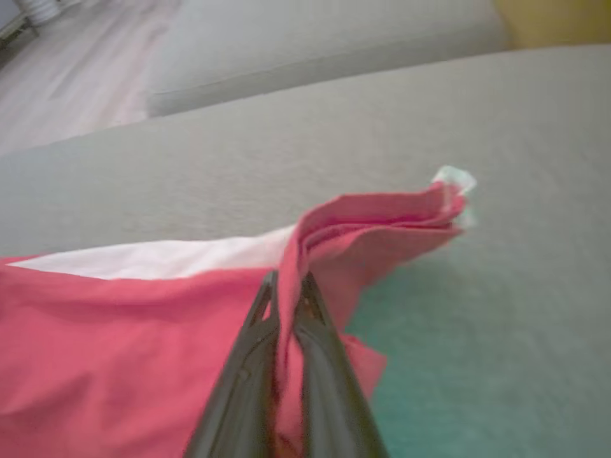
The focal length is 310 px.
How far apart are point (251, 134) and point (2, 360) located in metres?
0.226

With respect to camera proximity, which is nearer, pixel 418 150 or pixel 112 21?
pixel 418 150

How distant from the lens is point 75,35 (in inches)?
80.97

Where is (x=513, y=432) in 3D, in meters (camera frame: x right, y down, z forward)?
(0.085, 0.083, 0.124)

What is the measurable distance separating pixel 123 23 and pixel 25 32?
1.277m

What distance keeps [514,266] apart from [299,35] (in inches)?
16.92

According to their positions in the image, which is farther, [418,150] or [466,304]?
[418,150]

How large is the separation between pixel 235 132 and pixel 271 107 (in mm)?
46

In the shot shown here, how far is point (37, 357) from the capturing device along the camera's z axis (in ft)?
0.440

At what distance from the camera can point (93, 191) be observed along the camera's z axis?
0.262 metres

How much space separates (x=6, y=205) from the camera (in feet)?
0.911

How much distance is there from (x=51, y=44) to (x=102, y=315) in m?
2.807

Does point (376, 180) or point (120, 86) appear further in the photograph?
point (120, 86)

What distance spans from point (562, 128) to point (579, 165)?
0.127 ft

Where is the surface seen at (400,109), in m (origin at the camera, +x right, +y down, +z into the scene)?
(0.076, -0.096, 0.267)

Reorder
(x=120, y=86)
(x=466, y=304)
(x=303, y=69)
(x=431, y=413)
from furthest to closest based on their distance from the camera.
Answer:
(x=120, y=86)
(x=303, y=69)
(x=466, y=304)
(x=431, y=413)

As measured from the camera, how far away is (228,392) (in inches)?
2.32

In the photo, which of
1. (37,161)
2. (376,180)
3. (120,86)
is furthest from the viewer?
(120,86)

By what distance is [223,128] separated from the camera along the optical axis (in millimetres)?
292

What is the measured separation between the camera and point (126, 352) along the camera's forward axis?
0.134m

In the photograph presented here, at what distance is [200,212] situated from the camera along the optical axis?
0.722ft

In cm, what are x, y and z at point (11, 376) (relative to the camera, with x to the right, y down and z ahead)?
(-13.7, 6.9, 12.8)

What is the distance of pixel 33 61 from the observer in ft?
6.279
